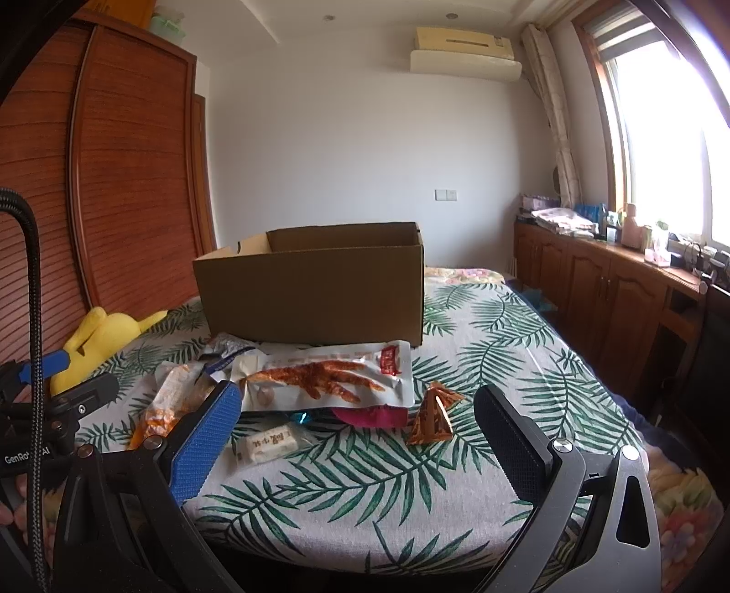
> What's the depth of point (258, 85) in this frame, in mm? Return JSON.
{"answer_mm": 1723}
> Roughly how far is point (214, 155) from point (557, 141) in the actual scene, in mm? Return JSON.
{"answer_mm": 2742}
> Tell me the distance from the viewpoint to point (214, 155). (Unit: mm) Return JSON.
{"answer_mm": 1974}
> Compare point (194, 422) with point (236, 515): which one is closer to the camera? Return JSON.
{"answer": "point (194, 422)"}
> So how far away from us is point (355, 386) in this picture, in mm? Return JSON.
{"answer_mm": 216}
